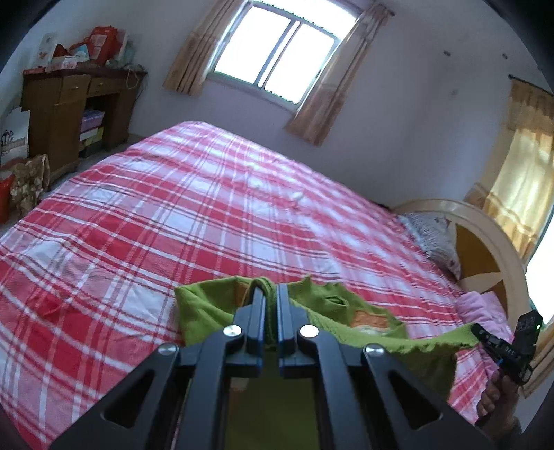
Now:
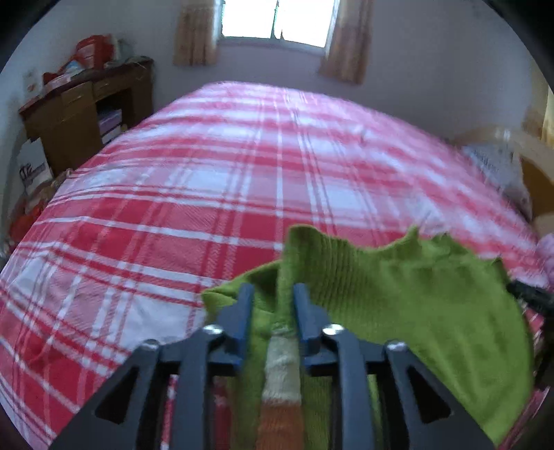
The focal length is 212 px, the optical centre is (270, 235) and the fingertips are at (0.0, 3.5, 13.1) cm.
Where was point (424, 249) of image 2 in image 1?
[314, 291]
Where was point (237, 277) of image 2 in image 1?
[193, 284]
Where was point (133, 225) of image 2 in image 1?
[131, 241]
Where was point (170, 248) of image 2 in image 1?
[155, 261]
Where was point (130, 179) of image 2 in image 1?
[126, 205]
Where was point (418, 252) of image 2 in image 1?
[307, 291]
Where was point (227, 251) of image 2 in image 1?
[187, 270]
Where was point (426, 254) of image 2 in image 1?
[316, 295]
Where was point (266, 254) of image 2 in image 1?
[209, 275]
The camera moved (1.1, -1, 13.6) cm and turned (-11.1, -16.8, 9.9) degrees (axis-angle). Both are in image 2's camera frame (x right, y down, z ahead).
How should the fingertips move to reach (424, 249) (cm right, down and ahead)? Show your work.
Same point in image 1: (314, 291)
Lens distortion: too large to triangulate
Depth by eye ≈ 19.6 cm
Right of the camera ≈ 17.6 cm
Down from the camera ≈ 1.6 cm
From the fingertips = (right, down, depth) - fingertips = (17.6, 1.6, 19.6) - (0.0, 3.5, 13.1) = (17.6, -1.9, 6.5) cm
Between the fingers? no
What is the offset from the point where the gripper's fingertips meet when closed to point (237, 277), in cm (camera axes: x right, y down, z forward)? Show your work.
Same point in image 1: (193, 284)
Lens distortion: too large to triangulate
Depth by eye ≈ 14.5 cm
Right of the camera = (x - centre x) · depth / focal length = (237 - 270) · 14.5 / 212 = -2.3 cm
Down from the camera = (y - centre y) · depth / focal length = (277 - 235) · 14.5 / 212 = 2.9 cm
From the fingertips = (right, down, depth) - fingertips = (-2.3, 2.9, 14.5) - (0.0, 3.5, 13.1) = (-2.3, -0.6, 1.4) cm
Between the fingers? no
